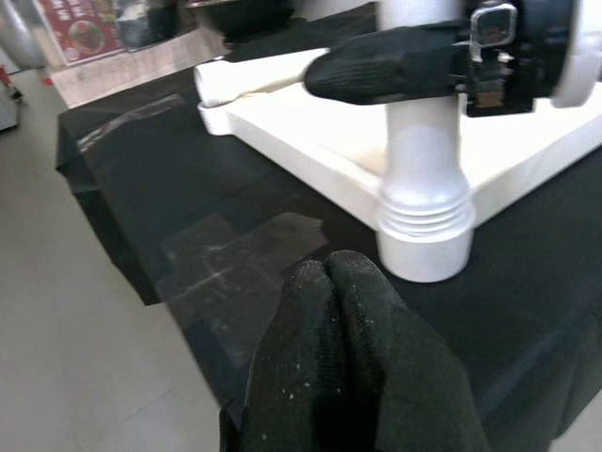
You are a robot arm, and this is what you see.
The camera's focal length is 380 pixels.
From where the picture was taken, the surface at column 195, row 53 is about 777 mm away.
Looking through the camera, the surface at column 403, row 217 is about 187 mm away.
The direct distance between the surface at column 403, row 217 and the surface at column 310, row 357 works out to 136 mm.
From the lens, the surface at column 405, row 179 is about 177 mm away.
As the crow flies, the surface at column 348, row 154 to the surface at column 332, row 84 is 144 mm.
